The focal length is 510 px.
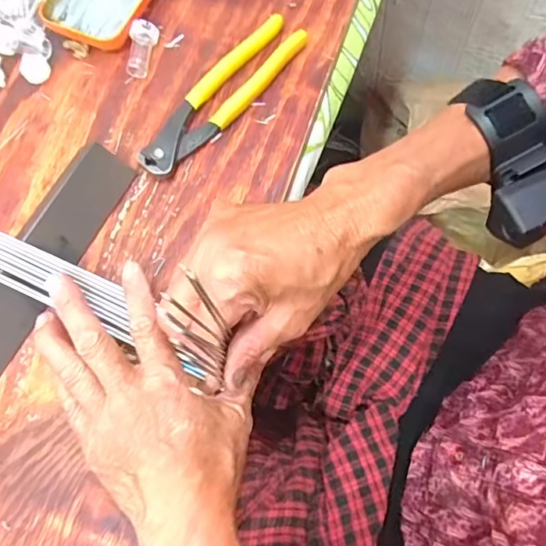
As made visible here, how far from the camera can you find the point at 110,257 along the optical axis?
37.3 centimetres

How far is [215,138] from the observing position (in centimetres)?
39.6

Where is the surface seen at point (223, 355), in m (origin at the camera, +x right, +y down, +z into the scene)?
(-0.030, 0.050, 0.310)

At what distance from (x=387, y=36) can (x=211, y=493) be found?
3.015ft

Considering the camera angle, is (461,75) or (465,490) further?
(461,75)

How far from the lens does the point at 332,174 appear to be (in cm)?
30.8

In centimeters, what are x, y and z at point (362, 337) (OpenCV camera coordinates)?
(8.9, 6.4, 51.1)

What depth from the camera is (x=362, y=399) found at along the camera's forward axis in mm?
491

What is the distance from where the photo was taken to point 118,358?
0.319 metres

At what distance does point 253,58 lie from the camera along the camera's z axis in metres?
0.409

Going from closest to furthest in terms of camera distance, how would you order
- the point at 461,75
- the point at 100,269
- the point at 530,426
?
1. the point at 530,426
2. the point at 100,269
3. the point at 461,75

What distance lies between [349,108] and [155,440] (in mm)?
1023

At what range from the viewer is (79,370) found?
0.315m

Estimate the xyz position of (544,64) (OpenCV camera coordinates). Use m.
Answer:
(0.152, -0.117, 0.285)

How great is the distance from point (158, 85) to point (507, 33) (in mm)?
724

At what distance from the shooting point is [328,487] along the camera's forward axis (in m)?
0.446

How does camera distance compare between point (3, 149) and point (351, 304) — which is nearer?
point (3, 149)

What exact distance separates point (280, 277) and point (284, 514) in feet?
0.865

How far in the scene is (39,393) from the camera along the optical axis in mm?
345

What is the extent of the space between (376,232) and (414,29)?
0.780m

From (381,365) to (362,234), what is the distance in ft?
0.770

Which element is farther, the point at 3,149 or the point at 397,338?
the point at 397,338

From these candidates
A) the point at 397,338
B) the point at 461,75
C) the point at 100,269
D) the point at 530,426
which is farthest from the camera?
the point at 461,75
